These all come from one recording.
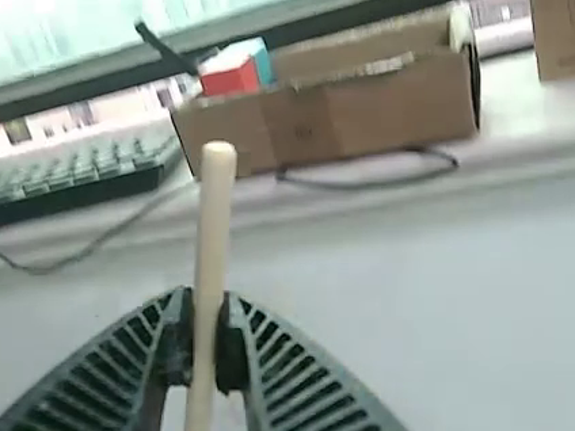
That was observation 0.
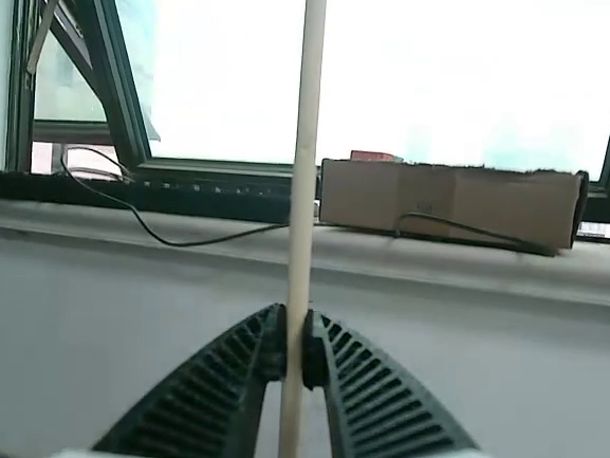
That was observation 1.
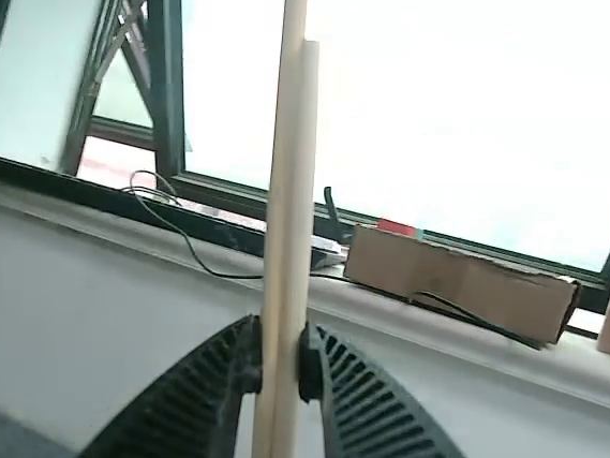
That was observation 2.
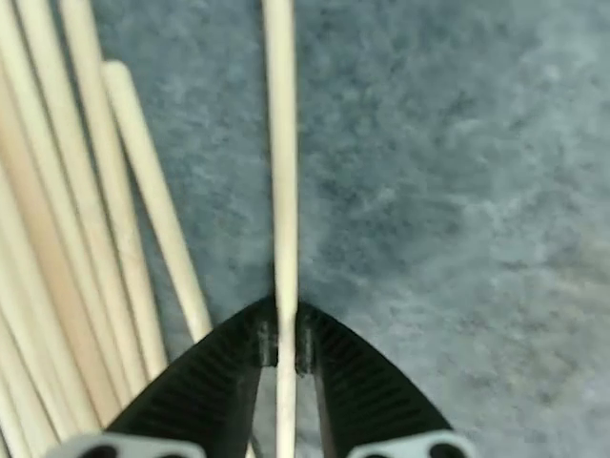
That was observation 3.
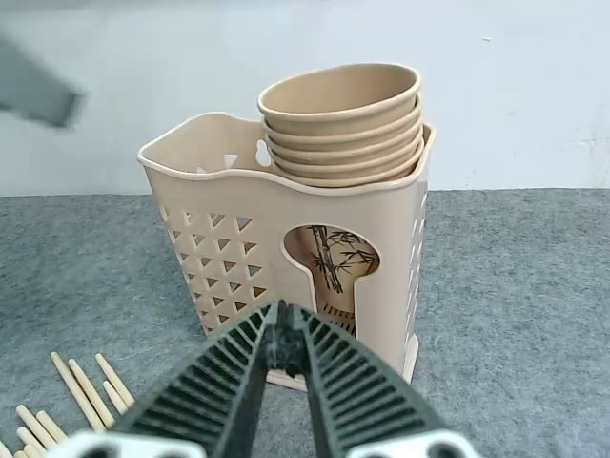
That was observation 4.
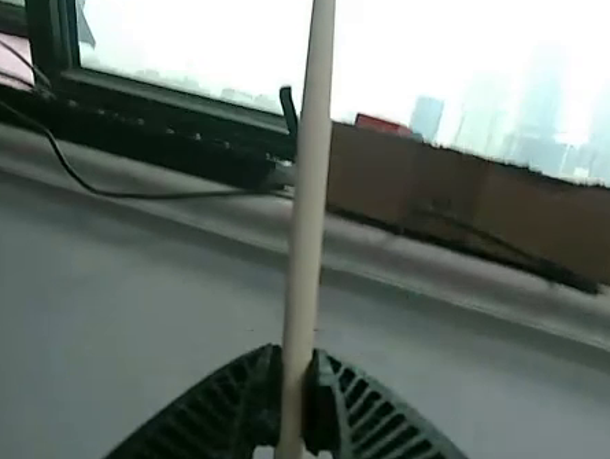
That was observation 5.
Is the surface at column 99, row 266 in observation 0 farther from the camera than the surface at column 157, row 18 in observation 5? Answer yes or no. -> no
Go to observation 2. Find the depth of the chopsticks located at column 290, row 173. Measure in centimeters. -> roughly 12.8 cm
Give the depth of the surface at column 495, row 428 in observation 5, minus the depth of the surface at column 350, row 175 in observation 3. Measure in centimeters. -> 25.8 cm
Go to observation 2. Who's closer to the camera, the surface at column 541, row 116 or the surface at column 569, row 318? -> the surface at column 569, row 318
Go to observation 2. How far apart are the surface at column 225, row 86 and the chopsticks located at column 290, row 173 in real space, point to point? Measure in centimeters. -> roughly 76.4 cm
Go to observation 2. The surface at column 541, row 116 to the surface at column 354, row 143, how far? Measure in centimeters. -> roughly 26.6 cm
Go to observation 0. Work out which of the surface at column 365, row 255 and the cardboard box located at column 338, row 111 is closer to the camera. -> the cardboard box located at column 338, row 111
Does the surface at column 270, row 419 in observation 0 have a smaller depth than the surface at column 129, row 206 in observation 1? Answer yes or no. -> yes
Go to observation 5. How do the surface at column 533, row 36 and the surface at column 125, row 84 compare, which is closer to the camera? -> the surface at column 533, row 36
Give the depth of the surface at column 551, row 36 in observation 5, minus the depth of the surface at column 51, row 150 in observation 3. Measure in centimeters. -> 51.5 cm
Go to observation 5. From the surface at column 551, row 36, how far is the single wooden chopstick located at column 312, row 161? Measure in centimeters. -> roughly 56.9 cm
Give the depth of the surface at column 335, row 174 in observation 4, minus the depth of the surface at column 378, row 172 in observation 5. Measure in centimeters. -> -15.3 cm
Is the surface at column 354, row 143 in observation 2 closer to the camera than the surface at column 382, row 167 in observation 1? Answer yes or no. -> no
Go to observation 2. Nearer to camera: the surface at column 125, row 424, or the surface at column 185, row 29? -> the surface at column 125, row 424
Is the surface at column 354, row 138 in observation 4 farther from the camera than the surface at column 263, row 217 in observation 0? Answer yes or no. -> no
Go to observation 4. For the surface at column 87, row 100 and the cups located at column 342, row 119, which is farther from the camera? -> the surface at column 87, row 100
